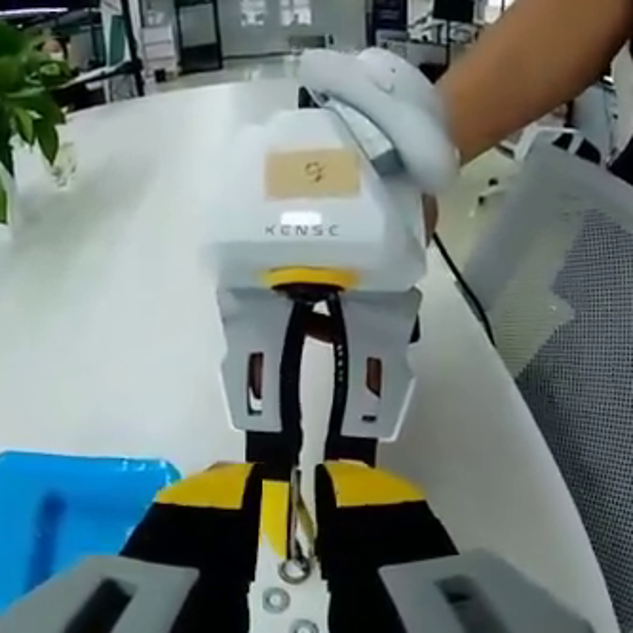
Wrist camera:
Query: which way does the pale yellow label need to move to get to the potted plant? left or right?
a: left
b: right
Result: a
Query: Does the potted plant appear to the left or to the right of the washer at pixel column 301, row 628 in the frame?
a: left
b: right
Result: a
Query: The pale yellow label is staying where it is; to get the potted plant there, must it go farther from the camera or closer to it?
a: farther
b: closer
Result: b
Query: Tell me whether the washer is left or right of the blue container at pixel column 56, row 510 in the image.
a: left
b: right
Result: b
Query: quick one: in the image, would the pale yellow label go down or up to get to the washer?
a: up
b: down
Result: b
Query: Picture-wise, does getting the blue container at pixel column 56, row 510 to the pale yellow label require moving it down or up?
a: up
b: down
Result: a
